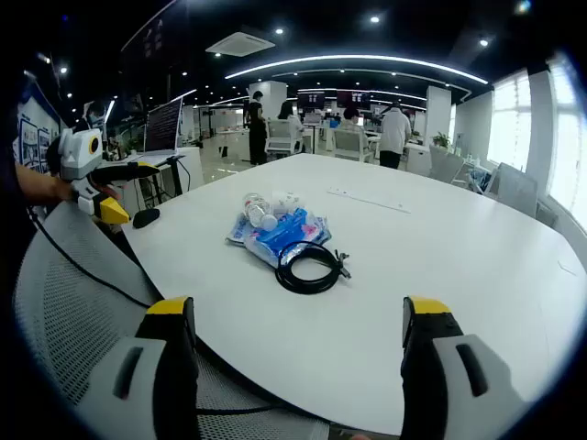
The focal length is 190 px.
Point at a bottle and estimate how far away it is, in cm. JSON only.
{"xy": [258, 210], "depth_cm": 42.1}
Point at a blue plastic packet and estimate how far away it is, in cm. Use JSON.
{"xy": [296, 226], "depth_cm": 38.0}
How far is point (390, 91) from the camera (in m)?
4.68
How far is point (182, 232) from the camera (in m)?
0.42
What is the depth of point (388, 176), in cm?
87.8
